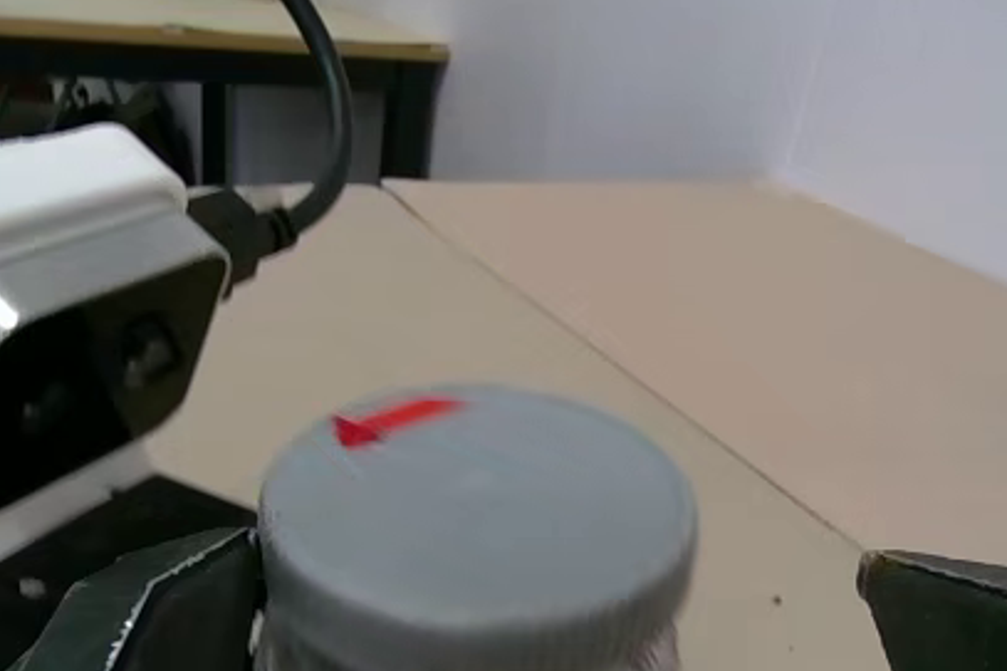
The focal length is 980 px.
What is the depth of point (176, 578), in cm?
7.9
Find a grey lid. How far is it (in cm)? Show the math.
Pixel: (501, 536)
Edge pixels: (263, 534), (694, 534)
Apparent span = 694 - 263 = 431 px
True span ≈ 4.7 cm
Depth = focal length * true span / apparent span = 980 * 4.7 / 431 = 10.7 cm
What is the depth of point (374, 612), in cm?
9.2
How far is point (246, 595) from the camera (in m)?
0.096
